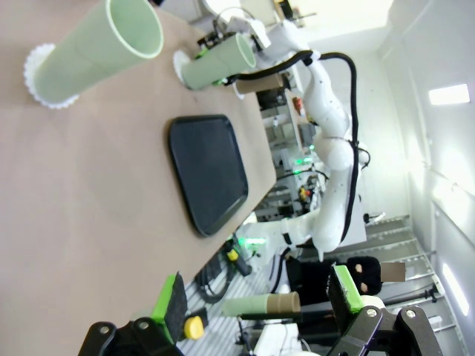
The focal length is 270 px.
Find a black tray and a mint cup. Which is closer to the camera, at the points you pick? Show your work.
Black tray: at (202, 141), depth ≈ 63.7 cm
Mint cup: at (117, 36), depth ≈ 20.0 cm
Compare the depths: 20.0 < 63.7
Answer: mint cup
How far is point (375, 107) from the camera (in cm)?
424.4
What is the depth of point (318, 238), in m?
0.964
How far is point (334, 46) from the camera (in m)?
3.623
